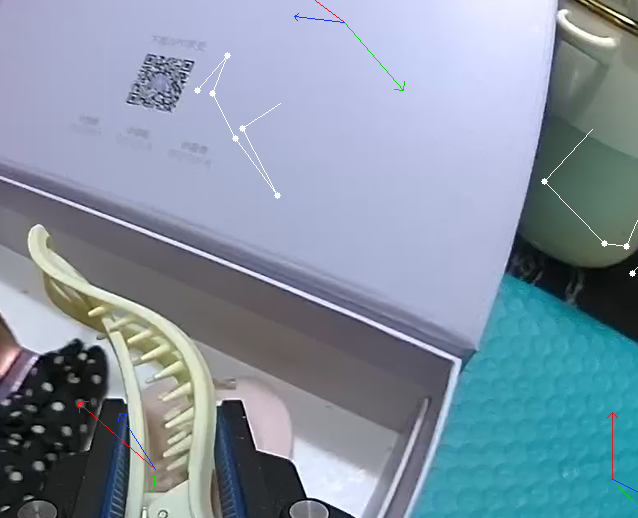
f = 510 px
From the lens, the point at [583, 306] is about 216 millimetres away.
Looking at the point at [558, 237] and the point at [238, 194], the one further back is the point at [558, 237].
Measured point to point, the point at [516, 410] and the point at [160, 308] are 134 millimetres apart.
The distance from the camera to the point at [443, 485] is 154 millimetres.
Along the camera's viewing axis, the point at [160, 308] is 173 millimetres out.
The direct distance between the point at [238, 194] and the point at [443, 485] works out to 113 millimetres.
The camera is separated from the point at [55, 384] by 144 millimetres.
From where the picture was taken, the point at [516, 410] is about 168 millimetres away.
